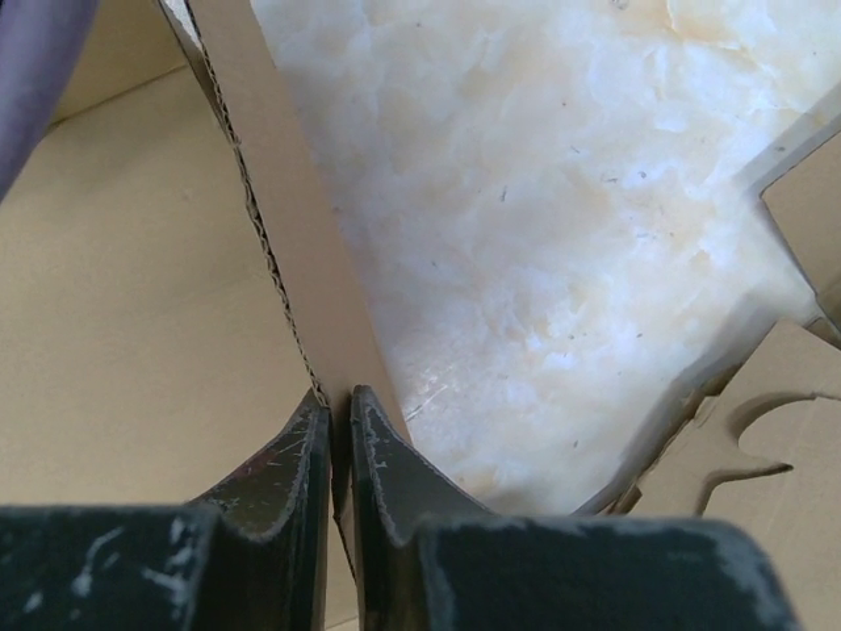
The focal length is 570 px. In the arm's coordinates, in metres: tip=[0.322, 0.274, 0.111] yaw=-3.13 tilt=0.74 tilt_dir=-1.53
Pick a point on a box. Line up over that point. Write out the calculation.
Box: pixel (88, 377)
Spot straight below the gripper: (350, 337)
Gap right in the picture ≈ -0.116 m
Gap up in the picture ≈ -0.020 m
Picture right, in the arm's axes = (cos(yaw), sin(yaw)) = (cos(-3.13), sin(-3.13)) = (-1.000, -0.012)
Picture up, in the arm's axes = (-sin(yaw), cos(yaw)) = (0.012, -1.000)
Move = gap right × picture right + gap up × picture up = -0.116 × (-1.000, -0.012) + (-0.020) × (0.012, -1.000) = (0.116, 0.021) m
New position = tip + move = (0.322, 0.274) + (0.116, 0.021) = (0.438, 0.295) m
Distance to move = √(0.116² + 0.021²) = 0.118 m
Lined up before the move (within 0.02 m)? 0.118 ≥ 0.02, so no
